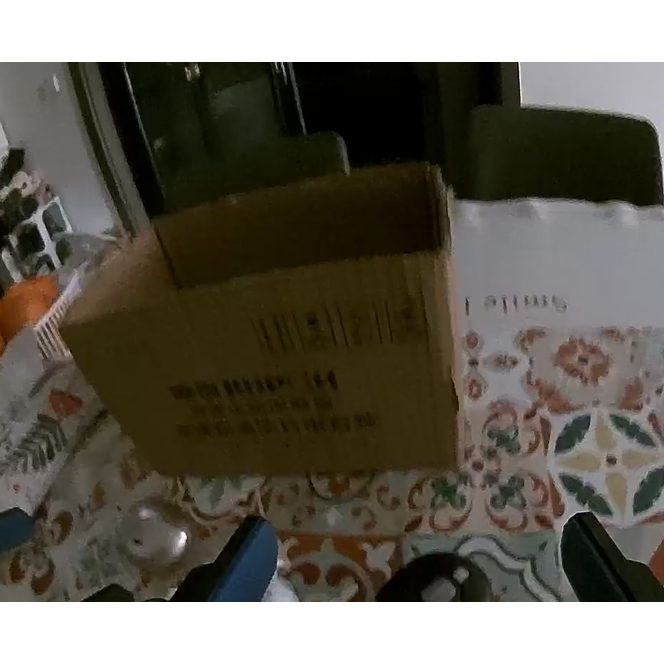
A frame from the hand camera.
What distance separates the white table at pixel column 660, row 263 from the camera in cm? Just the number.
39.0
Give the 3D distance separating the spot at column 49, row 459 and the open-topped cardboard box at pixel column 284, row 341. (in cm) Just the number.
29.9
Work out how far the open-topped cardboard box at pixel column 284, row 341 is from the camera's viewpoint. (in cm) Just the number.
21.1
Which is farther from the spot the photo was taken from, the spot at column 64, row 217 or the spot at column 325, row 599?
spot at column 64, row 217
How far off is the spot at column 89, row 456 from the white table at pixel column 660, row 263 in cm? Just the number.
63.7
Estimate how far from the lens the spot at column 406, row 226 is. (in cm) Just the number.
31.1
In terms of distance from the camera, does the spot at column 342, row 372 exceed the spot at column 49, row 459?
no
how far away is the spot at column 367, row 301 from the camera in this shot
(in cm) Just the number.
18.9
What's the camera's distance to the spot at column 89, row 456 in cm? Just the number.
36.9
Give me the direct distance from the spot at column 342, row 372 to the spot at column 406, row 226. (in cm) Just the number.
14.3
